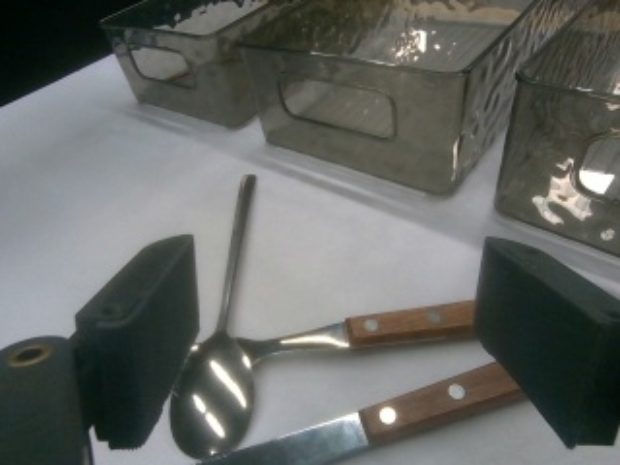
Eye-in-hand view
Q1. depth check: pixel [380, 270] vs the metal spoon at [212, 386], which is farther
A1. pixel [380, 270]

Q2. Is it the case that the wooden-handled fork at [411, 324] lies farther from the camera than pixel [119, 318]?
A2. yes

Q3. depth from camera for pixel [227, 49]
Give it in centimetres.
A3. 30.2 centimetres

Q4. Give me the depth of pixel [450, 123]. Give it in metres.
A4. 0.213 metres

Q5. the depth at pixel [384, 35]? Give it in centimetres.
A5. 41.2 centimetres

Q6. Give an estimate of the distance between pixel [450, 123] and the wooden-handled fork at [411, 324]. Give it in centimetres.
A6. 10.4 centimetres

